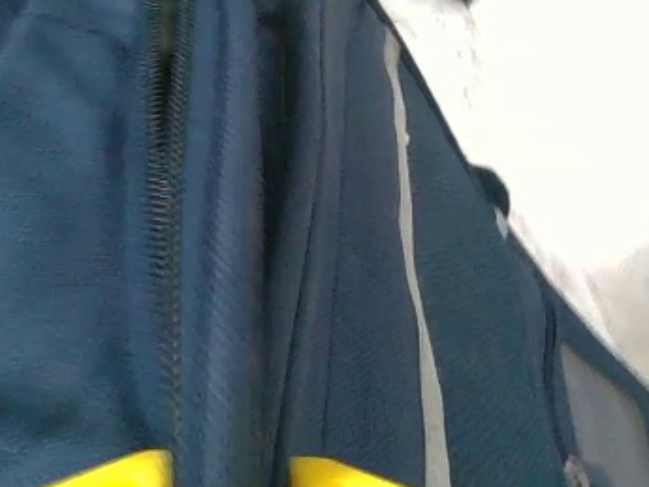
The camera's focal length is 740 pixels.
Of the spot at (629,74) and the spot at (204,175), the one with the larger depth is the spot at (629,74).
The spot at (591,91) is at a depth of 57.9 cm.
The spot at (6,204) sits 12.1 cm from the camera.
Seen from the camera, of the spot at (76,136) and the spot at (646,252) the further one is the spot at (646,252).
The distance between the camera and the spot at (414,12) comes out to 60.2 cm.
